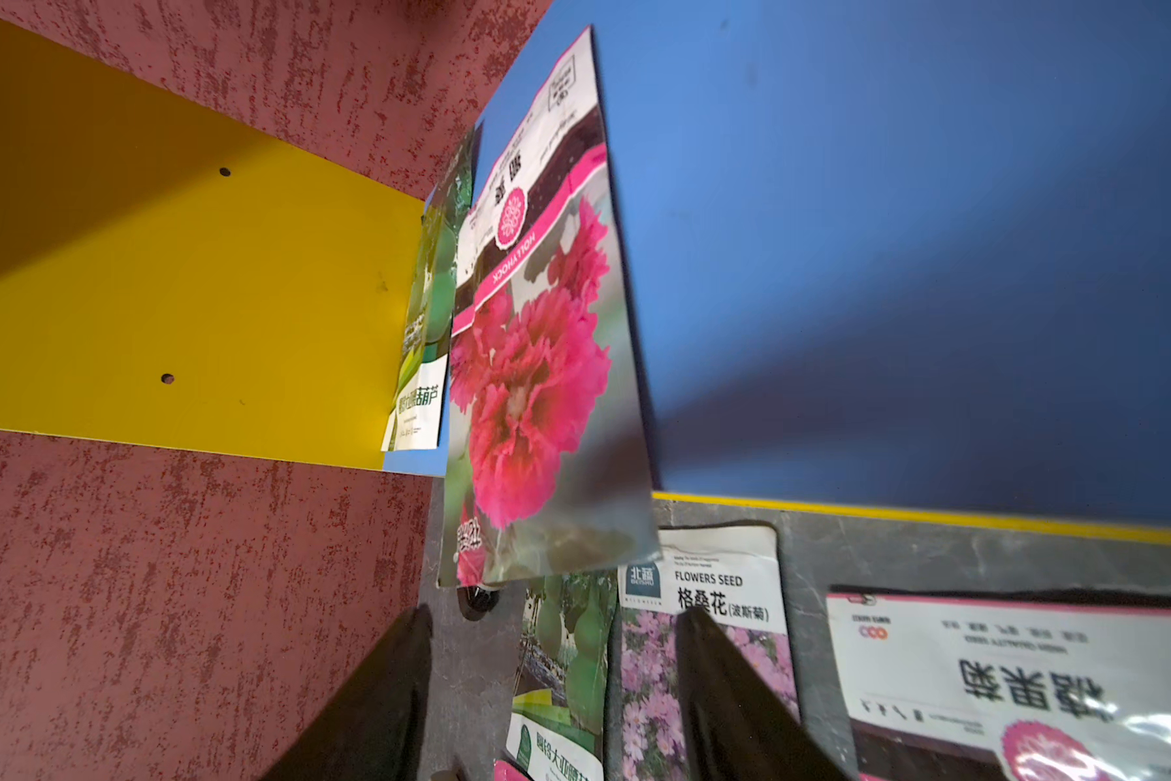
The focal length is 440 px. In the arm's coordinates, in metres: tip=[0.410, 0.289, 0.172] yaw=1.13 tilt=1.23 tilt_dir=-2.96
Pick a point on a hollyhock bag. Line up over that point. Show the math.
Hollyhock bag: pixel (546, 478)
Spot straight below the gripper: (891, 619)
Gap right in the picture ≈ -0.012 m
Gap up in the picture ≈ 0.035 m
Picture right, in the arm's axes = (cos(yaw), sin(yaw)) = (cos(1.13), sin(1.13)) = (0.427, 0.904)
Picture up, in the arm's axes = (-sin(yaw), cos(yaw)) = (-0.904, 0.427)
Move = gap right · picture right + gap up · picture up = -0.012 · (0.427, 0.904) + 0.035 · (-0.904, 0.427) = (-0.037, 0.004) m
Target = tip + move = (0.410, 0.289) + (-0.037, 0.004) = (0.373, 0.293) m
Length of the move = √((-0.037)² + 0.004²) = 0.037 m
Already lined up (within 0.02 m)? 0.037 ≥ 0.02, so no
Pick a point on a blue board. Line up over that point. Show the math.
Blue board: pixel (899, 178)
Spot straight below the gripper: (891, 619)
Gap right in the picture ≈ 0.077 m
Gap up in the picture ≈ 0.062 m
Picture right, in the arm's axes = (cos(yaw), sin(yaw)) = (cos(1.13), sin(1.13)) = (0.427, 0.904)
Picture up, in the arm's axes = (-sin(yaw), cos(yaw)) = (-0.904, 0.427)
Move = gap right · picture right + gap up · picture up = 0.077 · (0.427, 0.904) + 0.062 · (-0.904, 0.427) = (-0.023, 0.096) m
Target = tip + move = (0.410, 0.289) + (-0.023, 0.096) = (0.387, 0.385) m
Length of the move = √((-0.023)² + 0.096²) = 0.099 m
Already lined up (within 0.02 m)? 0.099 ≥ 0.02, so no
